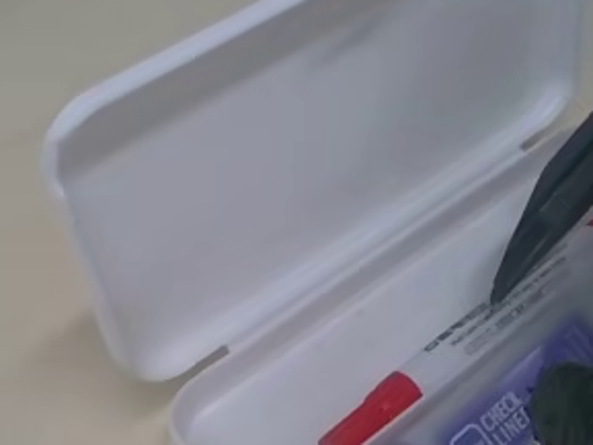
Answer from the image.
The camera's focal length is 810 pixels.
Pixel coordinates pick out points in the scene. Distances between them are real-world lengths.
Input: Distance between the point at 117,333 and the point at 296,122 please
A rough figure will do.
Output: approx. 0.08 m
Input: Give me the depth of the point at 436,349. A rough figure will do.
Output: approx. 0.27 m
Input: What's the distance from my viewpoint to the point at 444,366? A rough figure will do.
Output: approx. 0.26 m
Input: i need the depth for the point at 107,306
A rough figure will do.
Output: approx. 0.22 m
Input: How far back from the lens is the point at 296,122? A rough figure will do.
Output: approx. 0.24 m
